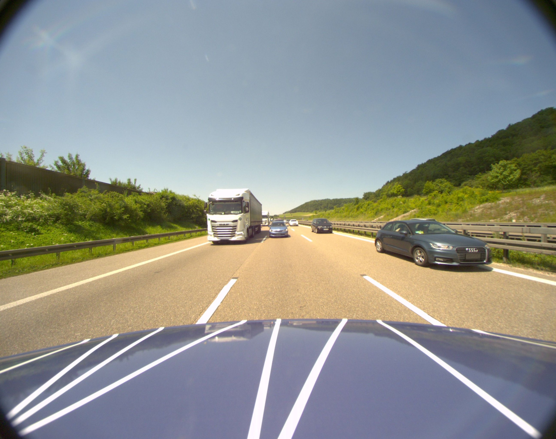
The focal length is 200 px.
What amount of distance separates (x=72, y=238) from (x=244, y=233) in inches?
389

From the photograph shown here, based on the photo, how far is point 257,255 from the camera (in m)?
9.39

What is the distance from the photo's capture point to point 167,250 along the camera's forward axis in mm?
11811

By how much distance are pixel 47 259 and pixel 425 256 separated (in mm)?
13590

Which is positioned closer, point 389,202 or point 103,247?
point 103,247

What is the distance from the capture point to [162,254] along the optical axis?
1034cm

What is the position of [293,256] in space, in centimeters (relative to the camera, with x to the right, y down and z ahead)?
(65, 158, 896)

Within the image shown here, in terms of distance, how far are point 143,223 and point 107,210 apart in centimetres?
467

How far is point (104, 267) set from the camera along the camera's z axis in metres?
7.59

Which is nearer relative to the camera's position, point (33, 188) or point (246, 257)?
point (246, 257)

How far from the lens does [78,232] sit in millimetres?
12193

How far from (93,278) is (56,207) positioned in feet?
30.4

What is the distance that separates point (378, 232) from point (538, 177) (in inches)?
3947

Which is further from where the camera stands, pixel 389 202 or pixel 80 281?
pixel 389 202

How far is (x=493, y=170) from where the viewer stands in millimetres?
35271

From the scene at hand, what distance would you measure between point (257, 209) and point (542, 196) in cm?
4018

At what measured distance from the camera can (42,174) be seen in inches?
540

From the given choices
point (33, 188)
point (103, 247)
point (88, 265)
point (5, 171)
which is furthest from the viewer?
point (33, 188)

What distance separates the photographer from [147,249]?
40.2ft

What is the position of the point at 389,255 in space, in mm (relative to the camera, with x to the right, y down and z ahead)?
(4763, 1444, 8389)

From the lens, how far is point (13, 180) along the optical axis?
1218 centimetres

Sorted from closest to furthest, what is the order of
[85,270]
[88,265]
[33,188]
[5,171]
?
[85,270] → [88,265] → [5,171] → [33,188]

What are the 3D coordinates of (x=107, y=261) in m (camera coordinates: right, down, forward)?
(-7.72, 1.79, 8.80)
